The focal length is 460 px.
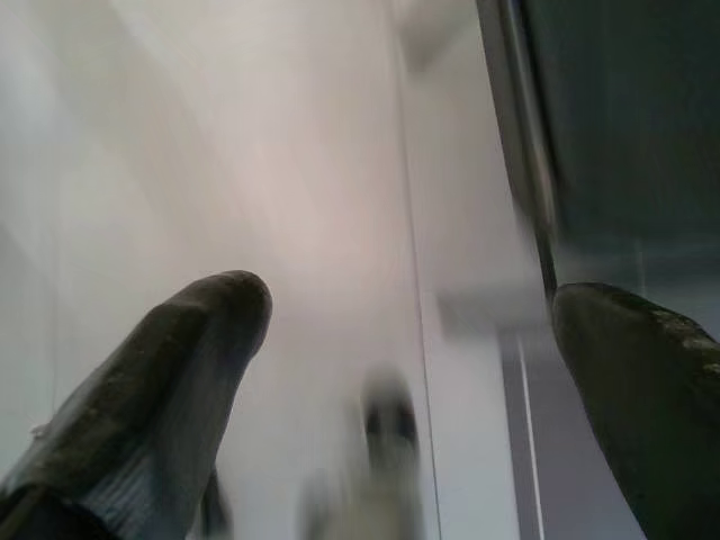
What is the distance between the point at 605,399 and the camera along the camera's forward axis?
8.5 centimetres

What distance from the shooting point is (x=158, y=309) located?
0.071 meters

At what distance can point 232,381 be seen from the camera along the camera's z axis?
3.47 inches

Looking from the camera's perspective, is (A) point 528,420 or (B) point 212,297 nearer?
(B) point 212,297

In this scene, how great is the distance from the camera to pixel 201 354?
71 mm

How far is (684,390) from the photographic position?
65 millimetres

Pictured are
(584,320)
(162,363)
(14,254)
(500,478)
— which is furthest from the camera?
(14,254)

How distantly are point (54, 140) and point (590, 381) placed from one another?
1004 millimetres

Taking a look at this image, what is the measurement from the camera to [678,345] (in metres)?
0.067

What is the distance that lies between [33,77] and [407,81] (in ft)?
2.339

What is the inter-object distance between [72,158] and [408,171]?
63.2cm

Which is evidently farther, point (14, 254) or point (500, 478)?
point (14, 254)

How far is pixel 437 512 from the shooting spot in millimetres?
599

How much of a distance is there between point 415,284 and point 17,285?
2.303 feet

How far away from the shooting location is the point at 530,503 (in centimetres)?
58.5

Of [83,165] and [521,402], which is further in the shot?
[83,165]

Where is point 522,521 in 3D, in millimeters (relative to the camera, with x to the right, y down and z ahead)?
(209, 330, 584)

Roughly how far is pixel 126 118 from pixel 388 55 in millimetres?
499

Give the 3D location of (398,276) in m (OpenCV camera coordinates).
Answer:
(0.054, 0.016, 0.638)

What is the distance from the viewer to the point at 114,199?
821 mm

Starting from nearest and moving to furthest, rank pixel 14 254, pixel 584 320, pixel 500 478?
pixel 584 320 < pixel 500 478 < pixel 14 254

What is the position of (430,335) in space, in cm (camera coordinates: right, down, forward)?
(9.5, 9.7, 62.0)

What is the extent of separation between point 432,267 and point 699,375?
571mm
